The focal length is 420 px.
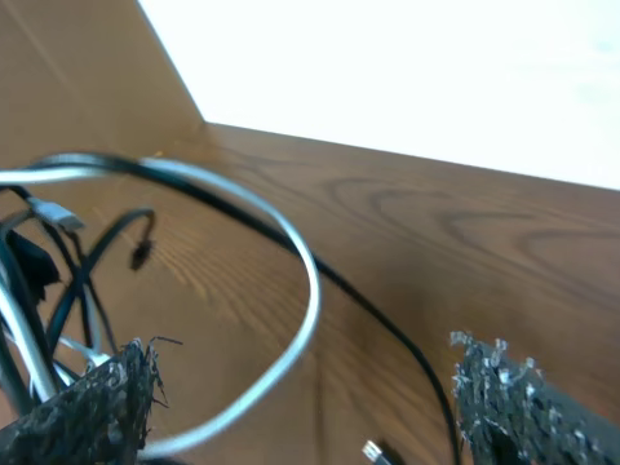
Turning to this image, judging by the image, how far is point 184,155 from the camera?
0.923 m

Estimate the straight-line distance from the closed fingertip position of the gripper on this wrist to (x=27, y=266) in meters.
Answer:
0.119

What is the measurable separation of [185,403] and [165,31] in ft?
2.497

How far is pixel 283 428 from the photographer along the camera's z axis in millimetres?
389

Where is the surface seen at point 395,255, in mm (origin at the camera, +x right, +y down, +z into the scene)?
(101, 26, 498)

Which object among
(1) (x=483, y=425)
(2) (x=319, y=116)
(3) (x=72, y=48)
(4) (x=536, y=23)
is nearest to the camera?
(1) (x=483, y=425)

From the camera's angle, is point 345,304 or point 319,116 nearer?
point 345,304

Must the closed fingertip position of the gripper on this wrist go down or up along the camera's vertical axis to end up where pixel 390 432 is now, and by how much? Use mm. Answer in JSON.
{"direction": "down", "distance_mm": 134}

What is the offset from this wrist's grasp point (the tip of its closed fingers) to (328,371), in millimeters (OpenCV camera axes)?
(22, 103, 321)

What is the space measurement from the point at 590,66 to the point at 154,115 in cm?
83.2

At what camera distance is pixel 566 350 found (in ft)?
1.165

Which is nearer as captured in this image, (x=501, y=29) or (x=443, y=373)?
(x=443, y=373)

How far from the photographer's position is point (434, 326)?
0.413 meters

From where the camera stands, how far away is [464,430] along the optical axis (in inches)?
3.33

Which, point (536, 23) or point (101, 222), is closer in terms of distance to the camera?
point (536, 23)

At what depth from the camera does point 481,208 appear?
1.656ft

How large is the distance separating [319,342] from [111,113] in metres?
0.716

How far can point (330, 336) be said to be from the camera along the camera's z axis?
1.465 ft

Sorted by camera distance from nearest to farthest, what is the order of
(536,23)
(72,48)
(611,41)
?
(611,41)
(536,23)
(72,48)

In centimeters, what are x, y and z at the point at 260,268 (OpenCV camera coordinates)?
(-6.7, 4.8, 56.3)

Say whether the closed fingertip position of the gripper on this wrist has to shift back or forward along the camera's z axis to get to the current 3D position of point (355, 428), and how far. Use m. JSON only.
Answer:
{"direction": "forward", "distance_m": 0.272}

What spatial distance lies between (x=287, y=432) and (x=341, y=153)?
1.493ft

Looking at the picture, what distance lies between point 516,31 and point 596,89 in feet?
0.307

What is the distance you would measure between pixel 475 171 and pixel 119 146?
0.735m

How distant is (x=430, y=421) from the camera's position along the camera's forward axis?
1.149 feet

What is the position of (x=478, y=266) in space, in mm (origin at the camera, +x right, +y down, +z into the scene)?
(176, 36, 446)

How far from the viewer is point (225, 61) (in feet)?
2.622
